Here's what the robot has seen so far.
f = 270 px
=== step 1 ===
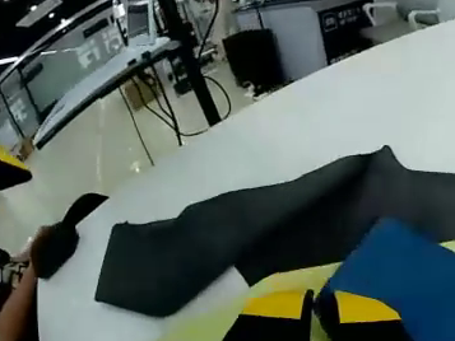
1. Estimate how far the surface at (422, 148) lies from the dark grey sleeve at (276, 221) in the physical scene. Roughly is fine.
around 6in
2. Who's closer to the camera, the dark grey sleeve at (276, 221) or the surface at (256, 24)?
the dark grey sleeve at (276, 221)
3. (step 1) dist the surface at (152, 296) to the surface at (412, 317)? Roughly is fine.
around 7in
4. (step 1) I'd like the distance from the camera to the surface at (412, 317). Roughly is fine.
around 4in
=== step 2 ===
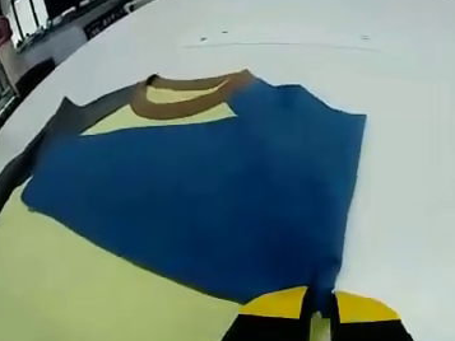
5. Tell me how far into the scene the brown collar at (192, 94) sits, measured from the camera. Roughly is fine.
around 10in
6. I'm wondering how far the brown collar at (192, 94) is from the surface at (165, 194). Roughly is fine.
around 5in
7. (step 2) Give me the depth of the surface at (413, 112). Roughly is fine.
around 7in
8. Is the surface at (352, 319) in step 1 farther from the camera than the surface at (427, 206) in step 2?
no
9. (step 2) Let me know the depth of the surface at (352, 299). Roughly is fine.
around 3in
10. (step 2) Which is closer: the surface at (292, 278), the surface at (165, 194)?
the surface at (292, 278)
